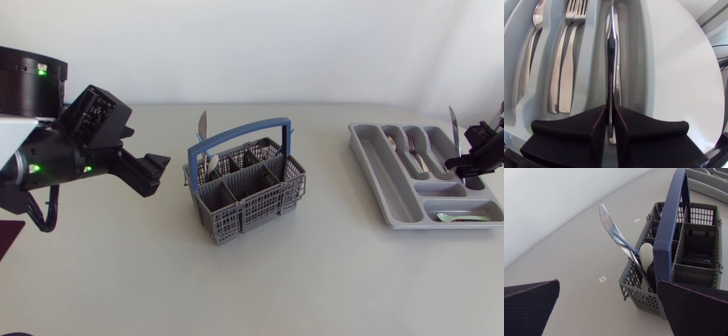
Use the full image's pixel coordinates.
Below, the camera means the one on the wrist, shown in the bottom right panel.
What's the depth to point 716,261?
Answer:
That's 21.0 cm.
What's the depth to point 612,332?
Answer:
That's 30.1 cm.
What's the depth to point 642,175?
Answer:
That's 75.4 cm.
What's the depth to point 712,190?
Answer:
That's 43.2 cm.
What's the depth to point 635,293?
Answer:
That's 25.3 cm.
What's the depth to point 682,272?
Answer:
That's 23.9 cm.
